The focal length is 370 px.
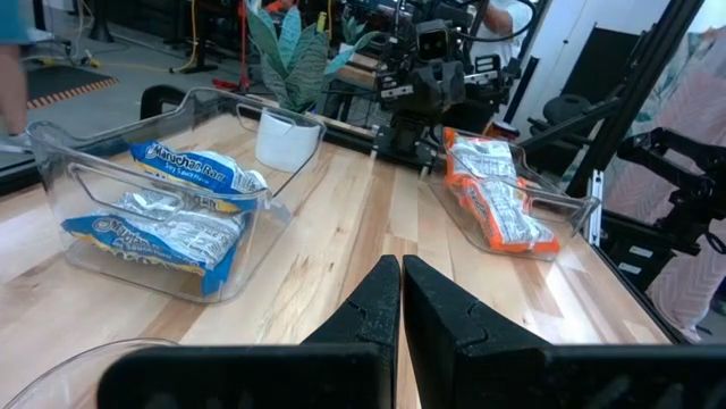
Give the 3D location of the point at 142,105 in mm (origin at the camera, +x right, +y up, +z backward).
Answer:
(-394, 180, -640)

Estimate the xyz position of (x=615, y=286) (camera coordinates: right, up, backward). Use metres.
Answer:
(0.374, -0.119, -0.546)

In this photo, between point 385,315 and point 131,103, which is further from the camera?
point 131,103

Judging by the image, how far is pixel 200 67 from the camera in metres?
4.43

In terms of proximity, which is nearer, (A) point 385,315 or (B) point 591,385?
(B) point 591,385

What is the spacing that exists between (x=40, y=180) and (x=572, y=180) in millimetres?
827

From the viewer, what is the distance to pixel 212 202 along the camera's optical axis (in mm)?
295

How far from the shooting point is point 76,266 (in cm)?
29.7

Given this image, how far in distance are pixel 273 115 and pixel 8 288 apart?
38.2 cm

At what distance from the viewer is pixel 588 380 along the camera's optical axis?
35 millimetres

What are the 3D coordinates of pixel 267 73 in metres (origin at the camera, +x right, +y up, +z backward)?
(-0.147, 0.199, -0.542)

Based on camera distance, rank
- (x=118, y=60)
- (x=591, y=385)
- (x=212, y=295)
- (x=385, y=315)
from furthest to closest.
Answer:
(x=118, y=60), (x=212, y=295), (x=385, y=315), (x=591, y=385)

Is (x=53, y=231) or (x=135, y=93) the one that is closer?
(x=53, y=231)

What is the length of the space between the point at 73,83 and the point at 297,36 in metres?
3.59

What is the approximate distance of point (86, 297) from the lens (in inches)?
10.74

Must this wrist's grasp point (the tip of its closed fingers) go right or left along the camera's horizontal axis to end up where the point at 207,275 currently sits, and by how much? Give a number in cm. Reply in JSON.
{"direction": "left", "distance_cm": 13.7}

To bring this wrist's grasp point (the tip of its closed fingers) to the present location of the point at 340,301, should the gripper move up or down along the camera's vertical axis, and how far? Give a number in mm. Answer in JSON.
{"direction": "down", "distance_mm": 70}

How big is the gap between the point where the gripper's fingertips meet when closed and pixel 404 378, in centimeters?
21.6

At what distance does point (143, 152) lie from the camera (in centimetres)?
36.1

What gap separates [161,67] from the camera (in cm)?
420.0

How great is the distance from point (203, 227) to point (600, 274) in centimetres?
57.8

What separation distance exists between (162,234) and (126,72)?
4.39 metres

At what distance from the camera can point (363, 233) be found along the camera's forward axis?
0.48m

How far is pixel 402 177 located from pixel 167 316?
50.8 cm

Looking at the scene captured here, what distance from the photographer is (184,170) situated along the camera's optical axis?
1.157 feet

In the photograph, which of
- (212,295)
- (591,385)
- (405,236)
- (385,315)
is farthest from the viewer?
(405,236)

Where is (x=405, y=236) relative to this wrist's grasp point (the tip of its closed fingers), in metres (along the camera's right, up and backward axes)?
(0.044, -0.021, -0.395)
